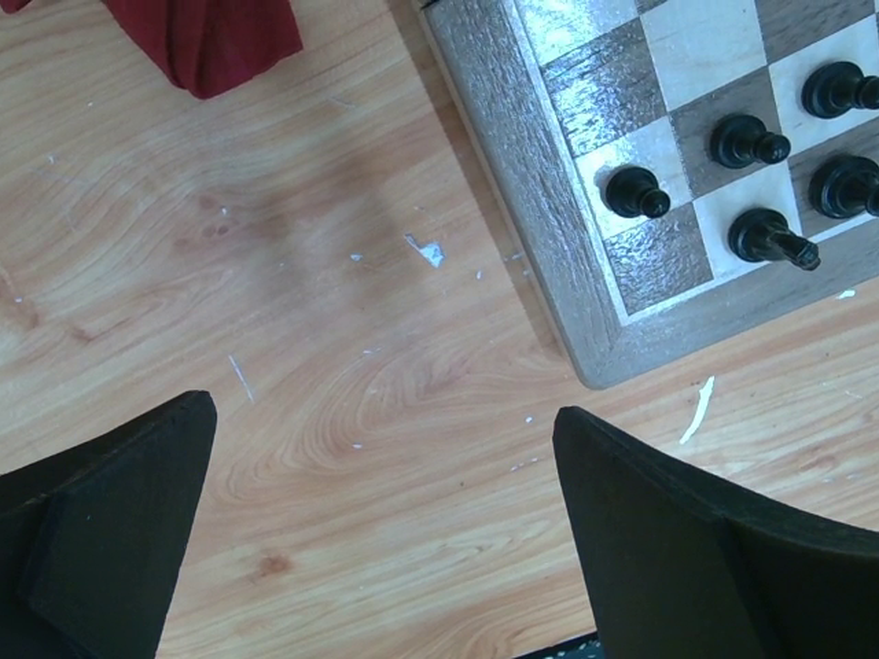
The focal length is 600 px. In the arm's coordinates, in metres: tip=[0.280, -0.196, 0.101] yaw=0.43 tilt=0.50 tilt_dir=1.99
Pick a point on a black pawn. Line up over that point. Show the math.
Black pawn: pixel (841, 89)
Going straight down, the gripper lands at: (384, 298)
Error right in the picture ~ 0.131 m
Error up in the picture ~ 0.077 m
Picture right, in the arm's axes = (cos(yaw), sin(yaw)) = (cos(0.43), sin(0.43)) = (0.909, 0.417)
Picture up, in the arm's axes = (-sin(yaw), cos(yaw)) = (-0.417, 0.909)
Move = error right * picture right + error up * picture up = 0.131 * (0.909, 0.417) + 0.077 * (-0.417, 0.909) = (0.087, 0.125) m
Goal = tip + move = (0.280, -0.196) + (0.087, 0.125) = (0.367, -0.071) m
Length of the move = sqrt(0.087**2 + 0.125**2) = 0.152 m
Lined up before the move (within 0.02 m)? 0.152 >= 0.02, so no
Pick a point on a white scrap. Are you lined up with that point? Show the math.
White scrap: pixel (706, 390)
Going straight down, the gripper lands at: (384, 298)
Error right in the picture ~ 0.137 m
Error up in the picture ~ -0.040 m
Picture right, in the arm's axes = (cos(yaw), sin(yaw)) = (cos(0.43), sin(0.43)) = (0.909, 0.417)
Picture up, in the arm's axes = (-sin(yaw), cos(yaw)) = (-0.417, 0.909)
Move = error right * picture right + error up * picture up = 0.137 * (0.909, 0.417) + (-0.040) * (-0.417, 0.909) = (0.141, 0.021) m
Goal = tip + move = (0.280, -0.196) + (0.141, 0.021) = (0.421, -0.175) m
Length of the move = sqrt(0.141**2 + 0.021**2) = 0.143 m
Lined up (within 0.02 m)? 0.143 >= 0.02, so no
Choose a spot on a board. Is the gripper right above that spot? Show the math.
Board: pixel (598, 83)
Going straight down, the gripper lands at: (384, 298)
Error right in the picture ~ 0.063 m
Error up in the picture ~ 0.078 m
Picture right, in the arm's axes = (cos(yaw), sin(yaw)) = (cos(0.43), sin(0.43)) = (0.909, 0.417)
Picture up, in the arm's axes = (-sin(yaw), cos(yaw)) = (-0.417, 0.909)
Move = error right * picture right + error up * picture up = 0.063 * (0.909, 0.417) + 0.078 * (-0.417, 0.909) = (0.025, 0.097) m
Goal = tip + move = (0.280, -0.196) + (0.025, 0.097) = (0.305, -0.099) m
Length of the move = sqrt(0.025**2 + 0.097**2) = 0.100 m
Lined up (within 0.02 m)? 0.100 >= 0.02, so no
